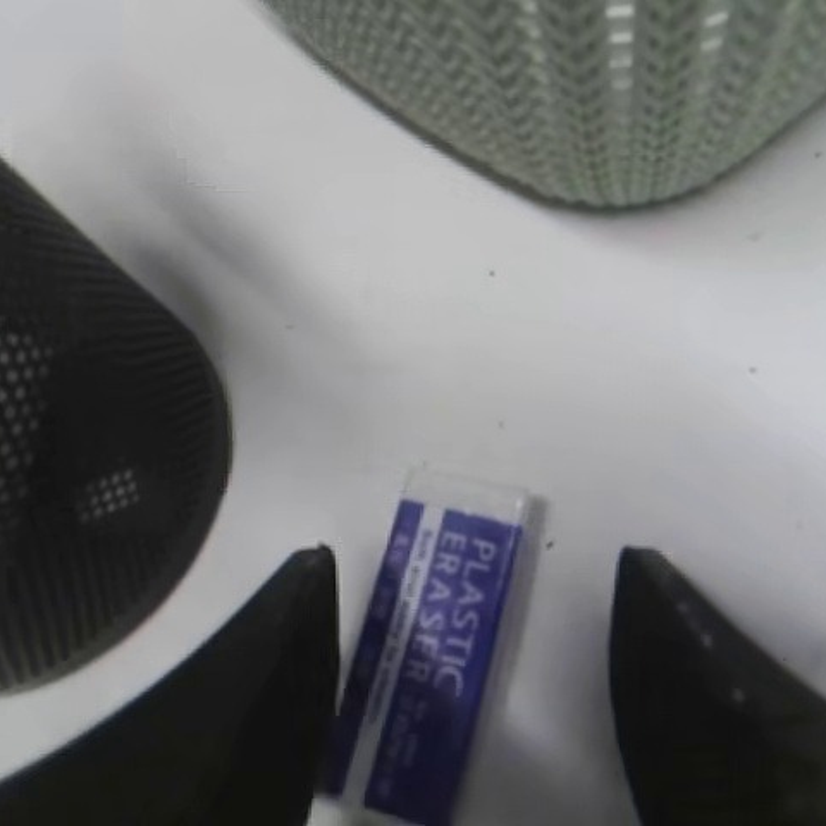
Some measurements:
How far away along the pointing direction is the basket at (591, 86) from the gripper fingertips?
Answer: 1.1 cm
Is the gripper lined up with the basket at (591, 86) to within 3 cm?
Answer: no
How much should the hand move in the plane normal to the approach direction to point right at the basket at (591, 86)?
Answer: 1.4 cm right / 7.2 cm up
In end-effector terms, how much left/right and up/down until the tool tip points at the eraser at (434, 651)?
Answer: 0.5 cm left / 0.1 cm down
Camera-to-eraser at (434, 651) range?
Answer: 11.8 cm
